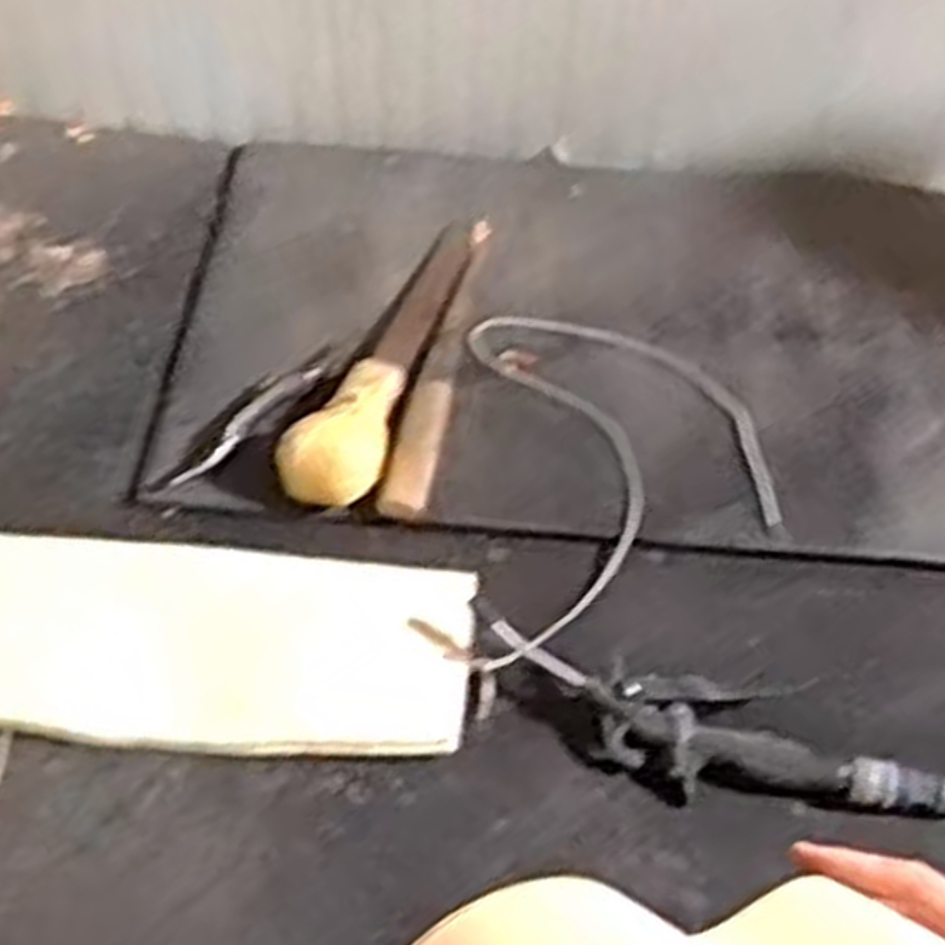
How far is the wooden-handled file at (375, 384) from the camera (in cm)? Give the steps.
Edges: (491, 230), (283, 493)
True size: about 25.7 cm
Apparent size = sqrt((491 - 283)^2 + (493 - 230)^2) = 335 px
Focal length: about 1350 px
Depth = focal length * true size / apparent size = 1350 * 25.7 / 335 = 103.6 cm
